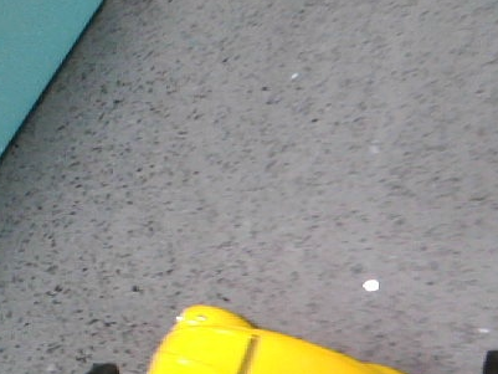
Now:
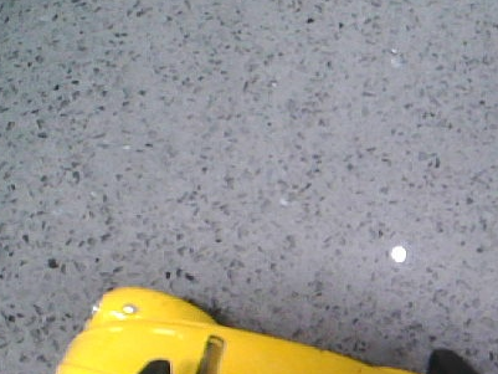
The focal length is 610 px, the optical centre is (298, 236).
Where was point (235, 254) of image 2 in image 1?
[256, 283]
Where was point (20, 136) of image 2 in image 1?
[115, 203]
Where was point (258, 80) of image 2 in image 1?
[276, 163]
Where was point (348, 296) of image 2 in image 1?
[334, 314]
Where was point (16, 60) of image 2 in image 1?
[112, 151]
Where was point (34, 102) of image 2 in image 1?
[124, 180]
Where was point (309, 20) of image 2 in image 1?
[314, 120]
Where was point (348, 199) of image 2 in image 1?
[337, 246]
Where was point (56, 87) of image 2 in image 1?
[139, 170]
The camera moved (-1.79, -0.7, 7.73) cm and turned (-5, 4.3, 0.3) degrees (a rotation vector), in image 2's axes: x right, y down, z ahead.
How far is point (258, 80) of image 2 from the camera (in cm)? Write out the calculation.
In image 1: (276, 163)
Lens distortion: small
With the camera's turn undone = (276, 163) rotated by (5, -4.3, -0.3) degrees = (229, 108)
Parallax in x = 229 - 258 = -29 px
Pixels from centre = 229 - 298 = -69 px
Depth = (focal length · move right - pixels from centre · move ahead) / parallax = (610 · (-1.79) - (-69) · 7.73) / (-29) = (-1091.9 - (-533.37)) / (-29) = -558.53 / (-29) = 19.3 cm
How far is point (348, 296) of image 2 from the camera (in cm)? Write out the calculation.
In image 1: (334, 314)
Lens distortion: small
With the camera's turn undone = (334, 314) rotated by (5, -4.3, -0.3) degrees = (288, 260)
Parallax in x = 288 - 348 = -60 px
Pixels from centre = 288 - 298 = -10 px
Depth = (focal length · move right - pixels from centre · move ahead) / parallax = (610 · (-1.79) - (-10) · 7.73) / (-60) = (-1091.9 - (-77.3)) / (-60) = -1014.6 / (-60) = 16.9 cm
